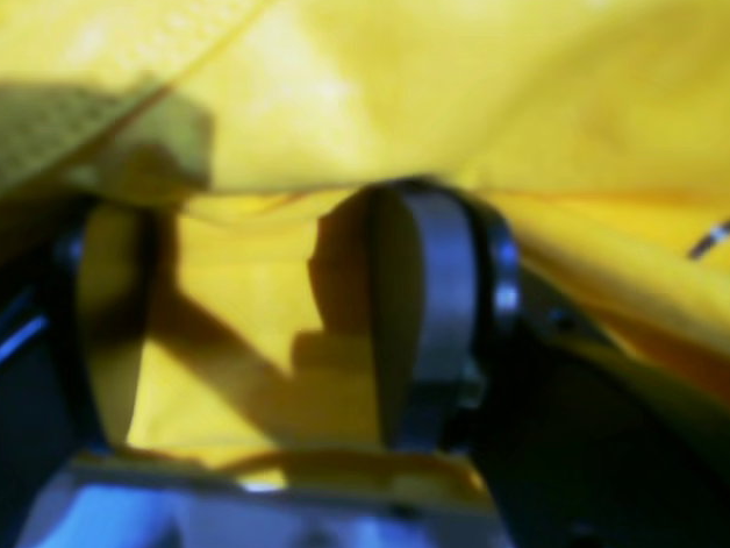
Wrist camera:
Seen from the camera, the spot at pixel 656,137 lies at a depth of 108 mm.
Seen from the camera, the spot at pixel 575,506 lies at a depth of 76 mm.
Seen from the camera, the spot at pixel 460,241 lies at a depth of 86 mm.
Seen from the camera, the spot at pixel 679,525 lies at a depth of 62 mm.
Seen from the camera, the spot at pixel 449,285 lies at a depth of 85 mm.
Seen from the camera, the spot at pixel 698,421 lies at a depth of 67 mm.
